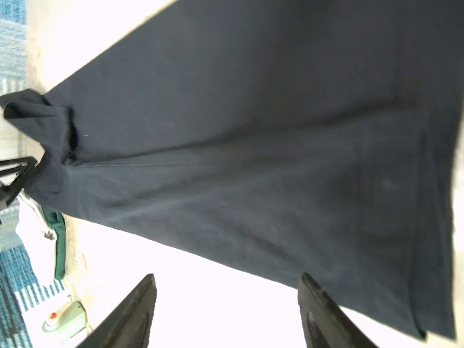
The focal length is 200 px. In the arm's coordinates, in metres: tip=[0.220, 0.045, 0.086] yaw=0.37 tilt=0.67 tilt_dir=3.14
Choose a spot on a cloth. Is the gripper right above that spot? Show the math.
Cloth: pixel (252, 137)
Where the gripper would land: (279, 223)
Gap right in the picture ≈ -0.024 m
Gap up in the picture ≈ 0.061 m
Picture right, in the arm's axes = (cos(yaw), sin(yaw)) = (cos(0.37), sin(0.37)) = (0.932, 0.362)
Picture up, in the arm's axes = (-sin(yaw), cos(yaw)) = (-0.362, 0.932)
Move = gap right × picture right + gap up × picture up = -0.024 × (0.932, 0.362) + 0.061 × (-0.362, 0.932) = (-0.044, 0.048) m
Goal = tip + move = (0.220, 0.045) + (-0.044, 0.048) = (0.176, 0.093) m
Distance to move = √((-0.044)² + 0.048²) = 0.065 m
Lined up (within 0.02 m)? 0.065 ≥ 0.02, so no
